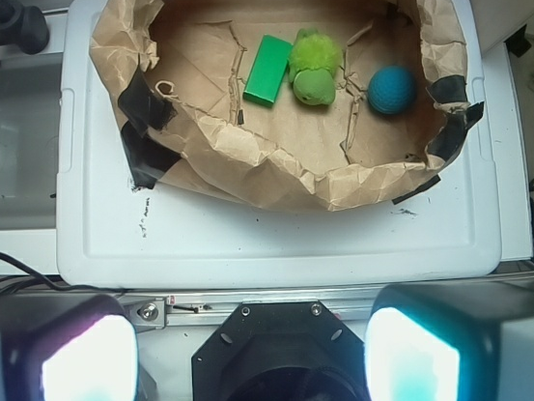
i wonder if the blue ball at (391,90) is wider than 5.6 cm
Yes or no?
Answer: No.
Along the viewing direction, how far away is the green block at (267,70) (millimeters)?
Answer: 291 mm.
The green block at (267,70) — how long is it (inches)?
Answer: 2.5 in.
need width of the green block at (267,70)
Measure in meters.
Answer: 0.029 m.
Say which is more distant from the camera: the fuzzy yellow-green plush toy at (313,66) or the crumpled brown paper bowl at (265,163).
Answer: The fuzzy yellow-green plush toy.
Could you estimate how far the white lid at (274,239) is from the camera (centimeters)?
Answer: 29.0 cm.
